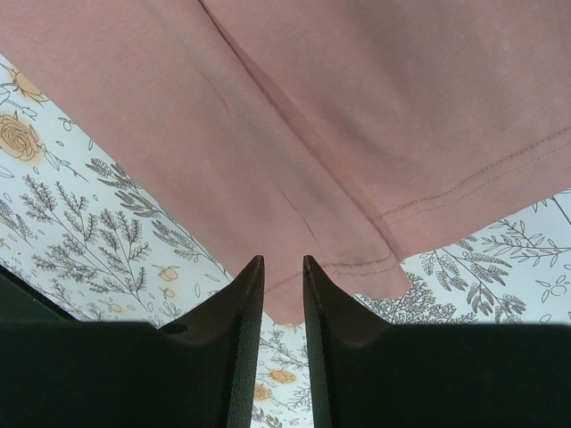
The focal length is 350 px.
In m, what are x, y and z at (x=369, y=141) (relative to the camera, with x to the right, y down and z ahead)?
(0.040, -0.037, 0.168)

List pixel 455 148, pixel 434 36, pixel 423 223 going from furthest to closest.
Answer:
pixel 423 223 > pixel 455 148 > pixel 434 36

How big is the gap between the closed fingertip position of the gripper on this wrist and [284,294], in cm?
9.1

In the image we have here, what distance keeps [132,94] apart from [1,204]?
0.14 metres

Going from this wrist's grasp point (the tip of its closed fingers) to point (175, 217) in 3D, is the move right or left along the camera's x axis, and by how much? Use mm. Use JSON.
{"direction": "left", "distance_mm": 66}

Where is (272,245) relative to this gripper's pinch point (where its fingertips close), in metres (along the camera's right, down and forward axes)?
(-0.007, -0.002, 0.062)

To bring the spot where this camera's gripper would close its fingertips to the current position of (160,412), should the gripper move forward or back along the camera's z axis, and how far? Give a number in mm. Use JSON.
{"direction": "back", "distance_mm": 108}

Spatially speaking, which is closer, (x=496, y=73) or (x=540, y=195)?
(x=496, y=73)

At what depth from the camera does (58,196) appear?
21.8 cm

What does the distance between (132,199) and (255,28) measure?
122 millimetres

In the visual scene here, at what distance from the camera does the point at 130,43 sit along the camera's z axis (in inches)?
6.26

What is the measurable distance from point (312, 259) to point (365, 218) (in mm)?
63

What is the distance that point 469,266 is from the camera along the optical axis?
199 mm

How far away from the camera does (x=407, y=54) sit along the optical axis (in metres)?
0.14

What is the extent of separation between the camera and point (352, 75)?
15.3 centimetres

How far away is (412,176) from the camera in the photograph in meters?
0.17

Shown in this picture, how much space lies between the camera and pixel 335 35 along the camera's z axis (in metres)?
0.14

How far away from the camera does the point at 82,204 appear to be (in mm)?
218

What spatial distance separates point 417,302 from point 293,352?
10.3cm

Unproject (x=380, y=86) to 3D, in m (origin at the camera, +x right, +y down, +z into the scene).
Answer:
(0.042, -0.058, 0.153)

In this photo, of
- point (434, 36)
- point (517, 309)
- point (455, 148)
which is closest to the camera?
point (434, 36)

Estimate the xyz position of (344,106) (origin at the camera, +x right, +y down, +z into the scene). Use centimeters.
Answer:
(2.7, -5.1, 16.0)

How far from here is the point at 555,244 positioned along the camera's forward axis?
0.18 meters

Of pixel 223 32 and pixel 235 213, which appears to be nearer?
pixel 223 32

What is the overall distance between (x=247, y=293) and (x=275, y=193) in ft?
0.32

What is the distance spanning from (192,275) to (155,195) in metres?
0.06

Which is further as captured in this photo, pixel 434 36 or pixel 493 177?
pixel 493 177
